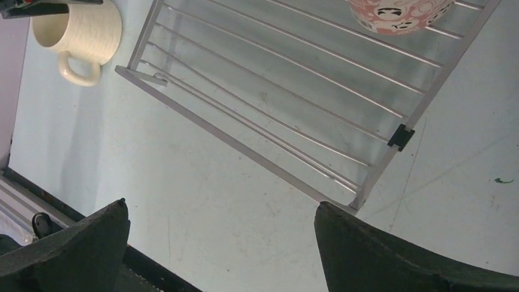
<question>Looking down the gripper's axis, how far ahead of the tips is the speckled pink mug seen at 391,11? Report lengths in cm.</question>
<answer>15.2</answer>
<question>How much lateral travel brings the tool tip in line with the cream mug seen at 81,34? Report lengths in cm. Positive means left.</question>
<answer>19.0</answer>
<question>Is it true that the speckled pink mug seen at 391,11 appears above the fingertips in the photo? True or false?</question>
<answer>true</answer>
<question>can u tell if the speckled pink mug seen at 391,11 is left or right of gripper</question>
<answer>right</answer>
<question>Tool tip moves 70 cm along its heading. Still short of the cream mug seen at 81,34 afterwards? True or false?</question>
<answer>false</answer>
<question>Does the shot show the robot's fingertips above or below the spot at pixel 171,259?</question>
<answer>above</answer>
